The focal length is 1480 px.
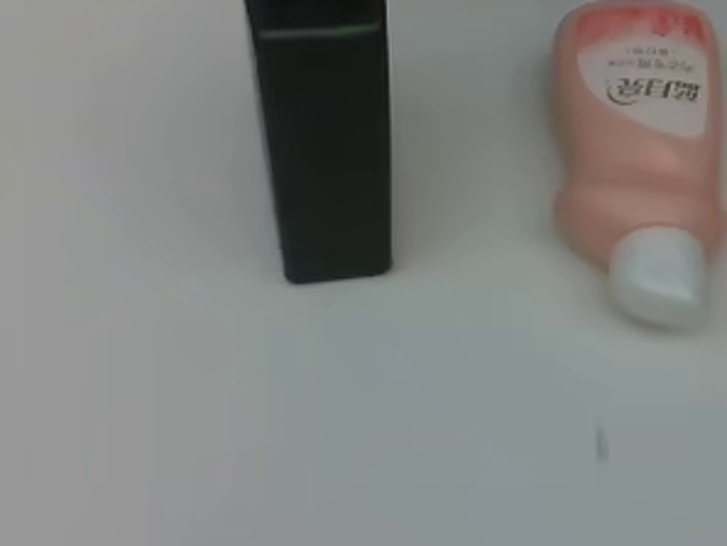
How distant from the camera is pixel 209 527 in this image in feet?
1.33

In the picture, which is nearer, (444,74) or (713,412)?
(713,412)

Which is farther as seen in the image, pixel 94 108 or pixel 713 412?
pixel 94 108

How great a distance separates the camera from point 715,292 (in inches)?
17.55

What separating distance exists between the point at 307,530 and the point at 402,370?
0.06 meters

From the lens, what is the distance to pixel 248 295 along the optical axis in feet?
1.48

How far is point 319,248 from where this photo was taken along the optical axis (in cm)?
43.5

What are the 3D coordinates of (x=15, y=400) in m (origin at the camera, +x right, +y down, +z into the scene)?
(-0.096, 0.036, 0.431)

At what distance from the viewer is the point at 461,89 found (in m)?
0.50

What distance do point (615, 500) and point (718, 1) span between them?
0.674 ft

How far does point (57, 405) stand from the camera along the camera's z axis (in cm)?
43.0

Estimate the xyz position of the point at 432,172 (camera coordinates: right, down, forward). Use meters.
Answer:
(0.022, -0.032, 0.477)

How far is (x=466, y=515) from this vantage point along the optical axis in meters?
0.40

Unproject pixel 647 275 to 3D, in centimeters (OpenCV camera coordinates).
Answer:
(8.1, 0.1, 42.0)

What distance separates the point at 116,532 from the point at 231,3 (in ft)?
0.66

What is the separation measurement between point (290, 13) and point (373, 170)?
5.6 cm

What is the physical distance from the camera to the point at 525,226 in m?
0.46

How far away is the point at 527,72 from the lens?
1.649 ft

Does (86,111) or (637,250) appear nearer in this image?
(637,250)

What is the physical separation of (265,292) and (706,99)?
14.8 cm

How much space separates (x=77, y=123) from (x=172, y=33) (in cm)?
4.8
